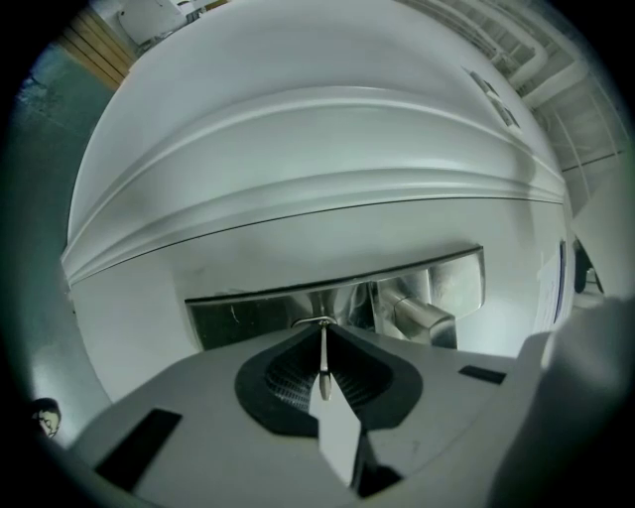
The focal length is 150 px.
Prompt: Identify the one closer to the camera: the handle located at (423,317) or the lock plate located at (247,315). Tell me briefly.
Response: Closer: the handle

Prompt: What distance separates the spot at pixel (439,205) from the handle located at (423,317)? A rough figure will do. Tell me briefly.
Response: That's roughly 4 inches.

Prompt: Are the camera and the key located at (321,363) separated by more than 2.9 inches? Answer yes or no.
Response: yes

Prompt: Could you check if the spot at pixel (368,271) is closer to the camera than 6 inches? Answer yes or no.
Response: yes

Prompt: Checking: how far is the spot at pixel (395,195) from my camera right now? A rough figure will do. Tell me briefly.
Response: I'd estimate 5 inches.

